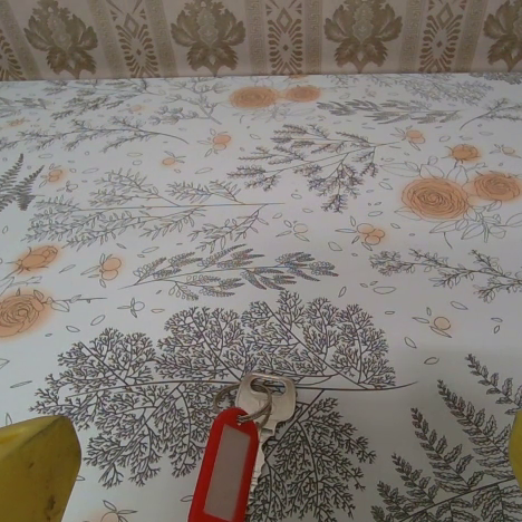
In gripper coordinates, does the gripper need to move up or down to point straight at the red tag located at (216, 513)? down
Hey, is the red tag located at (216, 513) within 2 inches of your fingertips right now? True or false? false
